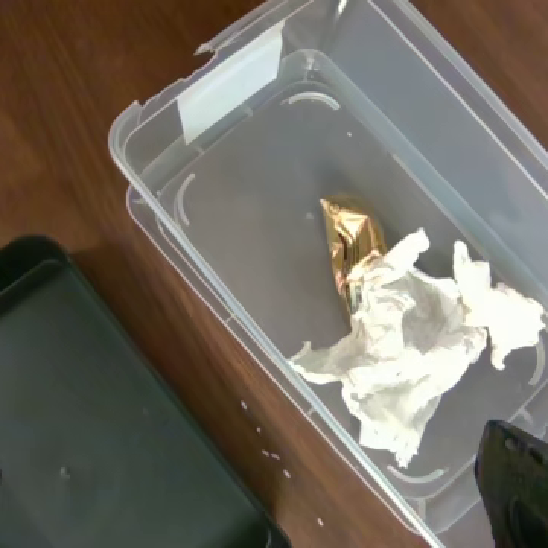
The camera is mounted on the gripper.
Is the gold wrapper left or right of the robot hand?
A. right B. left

A

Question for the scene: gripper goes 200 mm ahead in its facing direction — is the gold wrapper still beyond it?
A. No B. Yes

B

